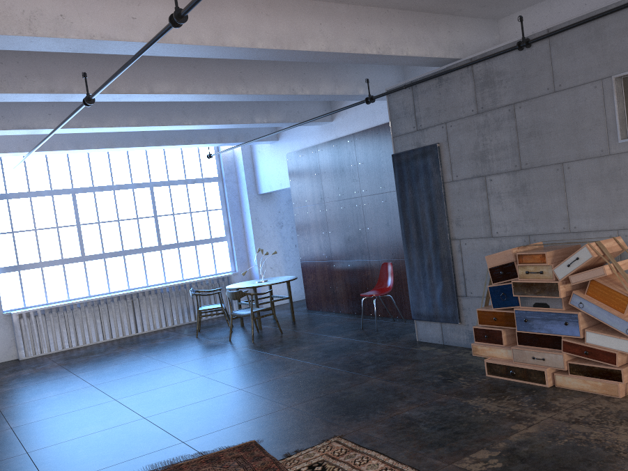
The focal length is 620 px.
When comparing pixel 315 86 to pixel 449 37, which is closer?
pixel 449 37

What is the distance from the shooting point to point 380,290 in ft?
31.7

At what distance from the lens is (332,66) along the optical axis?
8583 millimetres

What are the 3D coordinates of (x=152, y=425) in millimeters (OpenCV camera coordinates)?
(-1583, 1872, 6096)

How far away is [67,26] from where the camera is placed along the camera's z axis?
16.3 ft

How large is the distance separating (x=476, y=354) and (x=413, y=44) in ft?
11.4

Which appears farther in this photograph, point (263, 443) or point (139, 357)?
point (139, 357)

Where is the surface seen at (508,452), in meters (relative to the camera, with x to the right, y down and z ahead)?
(1.37, 1.52, 4.24)

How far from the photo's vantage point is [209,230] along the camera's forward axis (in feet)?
44.5

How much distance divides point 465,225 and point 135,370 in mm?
5060

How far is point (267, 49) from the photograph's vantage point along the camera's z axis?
5.98 meters

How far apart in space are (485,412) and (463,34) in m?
4.53

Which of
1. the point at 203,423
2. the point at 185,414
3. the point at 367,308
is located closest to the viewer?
the point at 203,423

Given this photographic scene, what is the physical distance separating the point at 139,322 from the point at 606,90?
378 inches

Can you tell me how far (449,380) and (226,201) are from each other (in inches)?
338

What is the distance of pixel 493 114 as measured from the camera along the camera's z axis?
6.68 metres

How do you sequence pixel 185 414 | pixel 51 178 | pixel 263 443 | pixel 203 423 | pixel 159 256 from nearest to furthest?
pixel 263 443 < pixel 203 423 < pixel 185 414 < pixel 51 178 < pixel 159 256

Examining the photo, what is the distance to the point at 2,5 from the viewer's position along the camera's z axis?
4.74 meters

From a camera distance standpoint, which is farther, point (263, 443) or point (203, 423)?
point (203, 423)

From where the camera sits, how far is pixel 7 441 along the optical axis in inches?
246

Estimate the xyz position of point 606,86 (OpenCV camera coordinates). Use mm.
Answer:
(2662, -1357, 5569)

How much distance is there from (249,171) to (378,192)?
171 inches

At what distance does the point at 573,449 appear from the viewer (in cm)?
413
